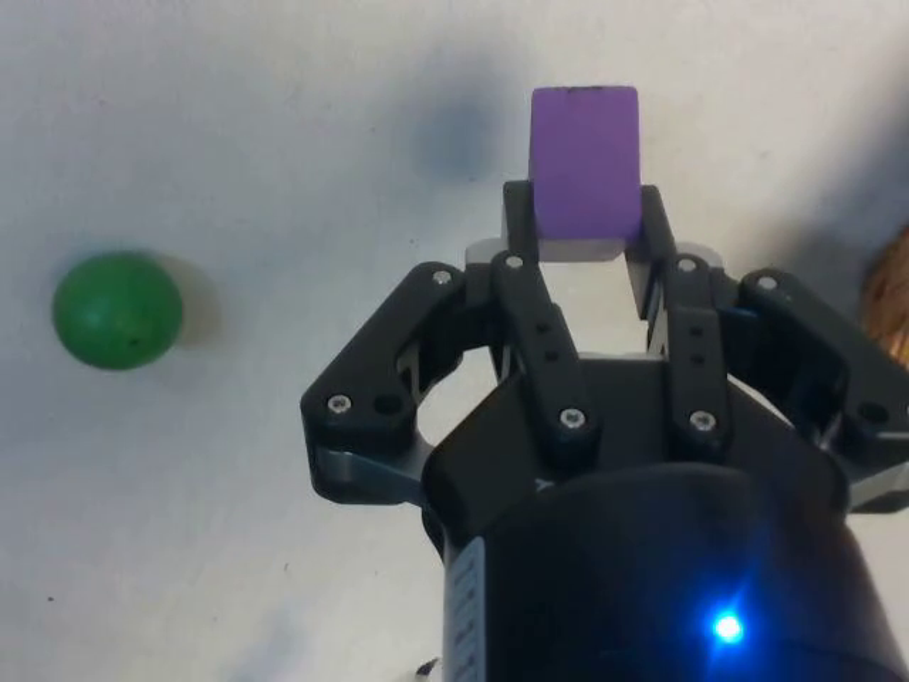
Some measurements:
> Would a gripper starting at the left edge of the image have less or more risk of hitting the green ball at x=118, y=306 than one at the right edge?
more
> Which way would a fan aimed from the green ball at x=118, y=306 at the purple block at x=585, y=134 push the air, right or left as seen by the camera?
right
